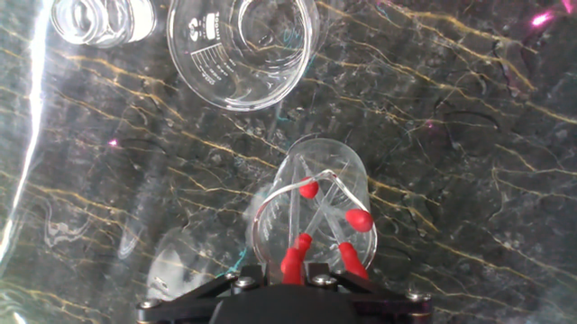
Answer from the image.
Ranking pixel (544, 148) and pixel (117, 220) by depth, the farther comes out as pixel (117, 220).
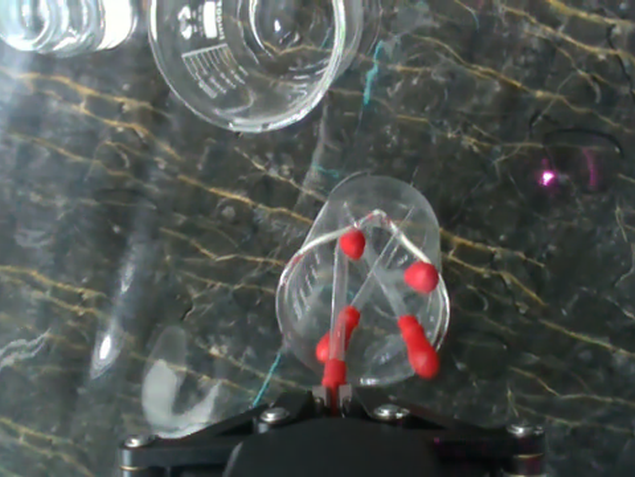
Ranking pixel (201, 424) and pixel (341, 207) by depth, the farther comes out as pixel (201, 424).
